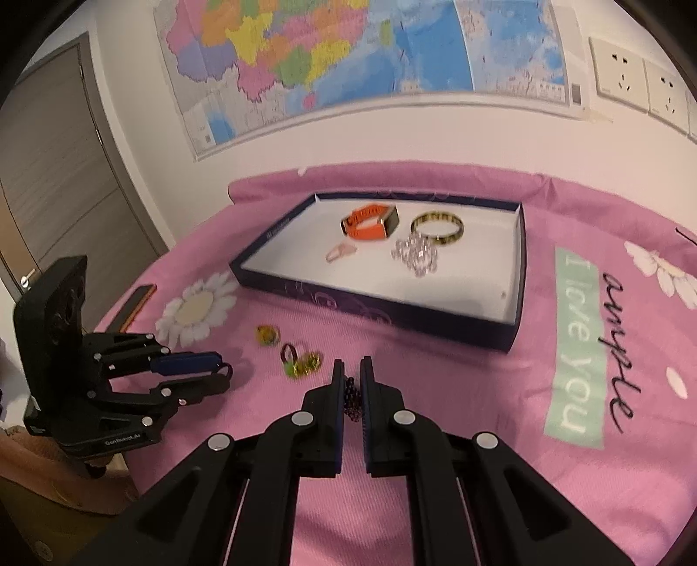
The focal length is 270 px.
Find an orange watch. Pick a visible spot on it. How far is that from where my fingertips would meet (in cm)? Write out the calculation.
Where the fingertips would meet: pixel (351, 375), depth: about 12.9 cm
Orange watch: pixel (383, 224), depth: about 28.6 cm
Ahead = object depth - fingertip depth = 28.6 - 12.9 = 15.7 cm
Right of the fingertips: about 3.6 cm
Down from the fingertips: about -12.1 cm
Straight-line distance = sqrt(ahead^2 + right^2 + down^2) = sqrt(15.7^2 + 3.6^2 + (-12.1)^2) = 20.1 cm
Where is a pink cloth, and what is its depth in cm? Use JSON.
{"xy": [364, 506], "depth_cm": 12.0}
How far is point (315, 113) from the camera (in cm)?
39.1
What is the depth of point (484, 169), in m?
0.310
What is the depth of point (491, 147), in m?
0.290
